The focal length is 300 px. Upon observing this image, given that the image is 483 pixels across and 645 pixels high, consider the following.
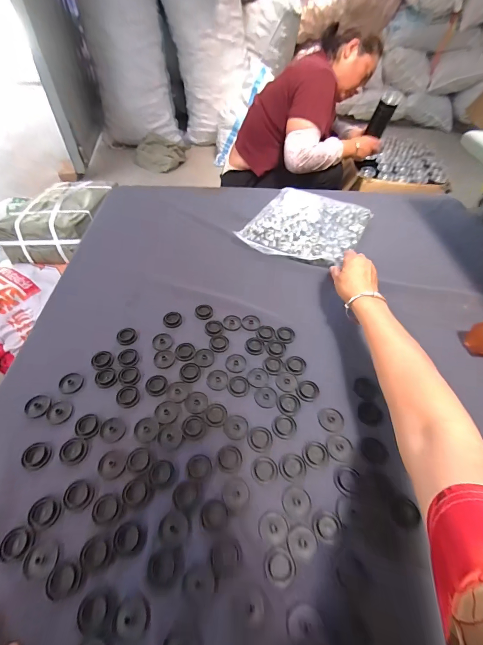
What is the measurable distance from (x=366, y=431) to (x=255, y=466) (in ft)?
0.525

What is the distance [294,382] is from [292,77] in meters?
1.138

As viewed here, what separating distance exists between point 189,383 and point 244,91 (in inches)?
83.64

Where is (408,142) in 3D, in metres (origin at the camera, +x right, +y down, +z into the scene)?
(0.802, -0.865, 1.446)

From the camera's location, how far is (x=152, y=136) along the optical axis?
200.0 centimetres

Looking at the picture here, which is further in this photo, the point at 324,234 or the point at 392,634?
the point at 324,234

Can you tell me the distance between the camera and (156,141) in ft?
6.542

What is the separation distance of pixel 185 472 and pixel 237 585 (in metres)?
0.126

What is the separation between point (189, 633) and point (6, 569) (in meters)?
0.199

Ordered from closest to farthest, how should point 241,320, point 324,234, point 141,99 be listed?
point 241,320
point 324,234
point 141,99

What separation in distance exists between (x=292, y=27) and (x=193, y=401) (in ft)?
8.652

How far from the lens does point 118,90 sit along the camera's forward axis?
6.644 feet

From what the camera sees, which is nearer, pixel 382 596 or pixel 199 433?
pixel 382 596

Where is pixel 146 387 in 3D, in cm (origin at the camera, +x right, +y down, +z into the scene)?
(-14.2, 9.7, 44.9)

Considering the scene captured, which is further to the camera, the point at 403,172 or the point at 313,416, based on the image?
the point at 403,172

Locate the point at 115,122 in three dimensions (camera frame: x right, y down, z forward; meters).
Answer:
(-0.885, -1.398, 2.108)

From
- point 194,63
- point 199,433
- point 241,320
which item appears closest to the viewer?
point 199,433

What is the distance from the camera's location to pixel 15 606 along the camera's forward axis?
29.1 cm

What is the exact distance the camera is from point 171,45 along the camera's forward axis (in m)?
1.949

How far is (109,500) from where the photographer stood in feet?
1.167

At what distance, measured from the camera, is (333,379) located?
1.535 feet

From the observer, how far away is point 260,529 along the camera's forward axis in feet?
1.129

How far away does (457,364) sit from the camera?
1.694 ft
